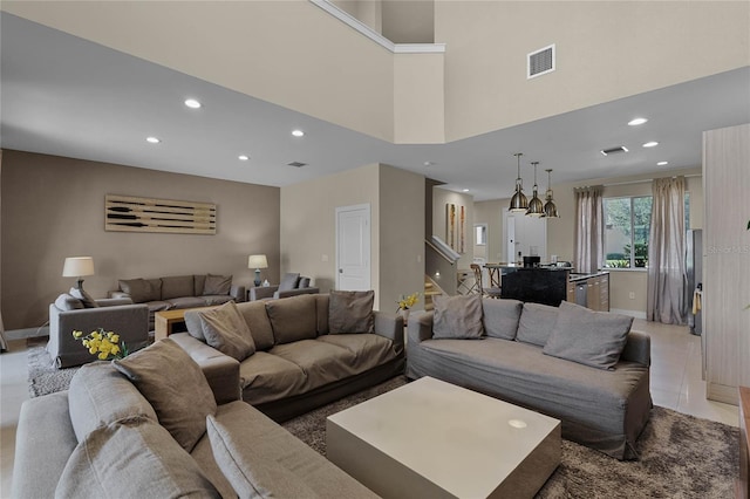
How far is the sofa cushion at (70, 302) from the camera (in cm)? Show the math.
Edges: (57, 297), (82, 308)
Physical size: about 32.4 cm
Size in the image = sqrt((82 - 57)^2 + (308 - 297)^2) = 27 px
Focal length: about 350 px
Depth = focal length * physical size / size in the image = 350 * 32.4 / 27 = 420.0 cm
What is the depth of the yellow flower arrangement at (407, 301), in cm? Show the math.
Edges: (397, 304), (419, 298)
Physical size: about 25.6 cm
Size in the image = sqrt((419 - 397)^2 + (304 - 298)^2) = 23 px
Depth = focal length * physical size / size in the image = 350 * 25.6 / 23 = 389.6 cm
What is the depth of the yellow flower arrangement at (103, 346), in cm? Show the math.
Edges: (72, 332), (128, 353)
Physical size: about 34.8 cm
Size in the image = sqrt((128 - 72)^2 + (353 - 332)^2) = 60 px
Depth = focal length * physical size / size in the image = 350 * 34.8 / 60 = 203.0 cm
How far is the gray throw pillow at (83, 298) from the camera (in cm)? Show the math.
Edges: (71, 287), (94, 307)
Physical size: about 38.2 cm
Size in the image = sqrt((94 - 71)^2 + (307 - 287)^2) = 30 px
Depth = focal length * physical size / size in the image = 350 * 38.2 / 30 = 445.7 cm
